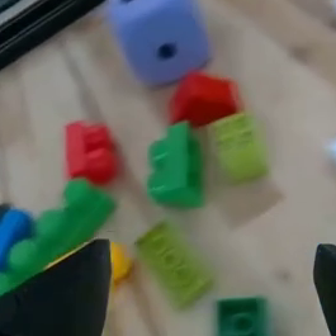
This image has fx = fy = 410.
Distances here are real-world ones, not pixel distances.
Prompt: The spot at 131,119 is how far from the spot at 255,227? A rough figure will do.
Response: 18 cm

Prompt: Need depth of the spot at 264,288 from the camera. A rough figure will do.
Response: 27 cm

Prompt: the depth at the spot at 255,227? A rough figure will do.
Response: 30 cm

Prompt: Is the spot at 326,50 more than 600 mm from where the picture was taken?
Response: No

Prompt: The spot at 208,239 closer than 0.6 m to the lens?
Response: Yes

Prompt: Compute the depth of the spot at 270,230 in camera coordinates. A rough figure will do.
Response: 29 cm

